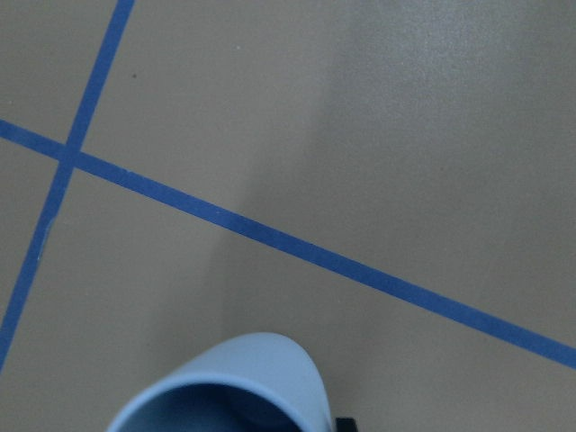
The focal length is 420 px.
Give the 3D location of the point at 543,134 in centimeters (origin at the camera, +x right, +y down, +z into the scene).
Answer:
(13.2, -4.2, 21.5)

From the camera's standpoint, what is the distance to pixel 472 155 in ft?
0.719

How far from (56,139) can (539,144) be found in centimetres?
26.9

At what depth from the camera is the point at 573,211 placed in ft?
0.703

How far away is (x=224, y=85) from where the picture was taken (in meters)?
0.233

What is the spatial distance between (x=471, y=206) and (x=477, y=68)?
0.238 ft

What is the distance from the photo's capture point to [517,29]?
21.5cm

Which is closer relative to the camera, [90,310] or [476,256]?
[476,256]

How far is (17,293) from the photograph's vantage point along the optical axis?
0.817 feet

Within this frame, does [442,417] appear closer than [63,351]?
Yes

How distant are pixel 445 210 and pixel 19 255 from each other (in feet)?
0.814

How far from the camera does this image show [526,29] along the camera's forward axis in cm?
21.5

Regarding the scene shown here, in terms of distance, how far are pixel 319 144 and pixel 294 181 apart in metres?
0.024

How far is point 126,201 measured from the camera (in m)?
0.241

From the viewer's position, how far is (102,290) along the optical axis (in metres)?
0.243

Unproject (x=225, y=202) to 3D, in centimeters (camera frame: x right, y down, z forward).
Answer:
(-3.5, -0.7, 23.4)

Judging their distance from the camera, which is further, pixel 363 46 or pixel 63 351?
pixel 63 351

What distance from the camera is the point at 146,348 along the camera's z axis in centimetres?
24.1

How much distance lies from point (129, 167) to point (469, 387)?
224mm

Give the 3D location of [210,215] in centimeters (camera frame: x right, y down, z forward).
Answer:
(-4.4, 0.1, 23.5)
